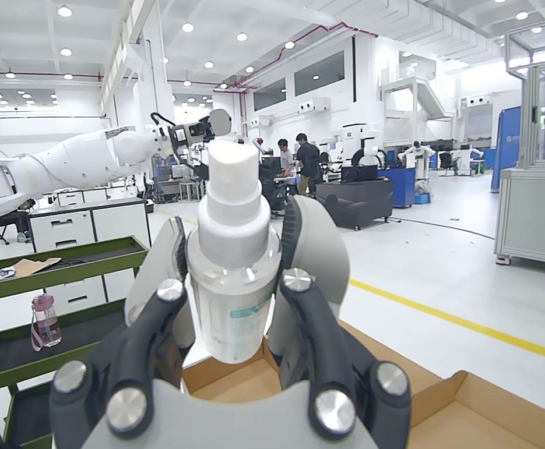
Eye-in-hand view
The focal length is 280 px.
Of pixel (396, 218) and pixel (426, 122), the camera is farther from pixel (426, 122).
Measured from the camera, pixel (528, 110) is 2.14 m away.
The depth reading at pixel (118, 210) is 1.72 m.
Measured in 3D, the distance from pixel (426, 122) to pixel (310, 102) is 2.62 m.
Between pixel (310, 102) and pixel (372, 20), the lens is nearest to pixel (372, 20).
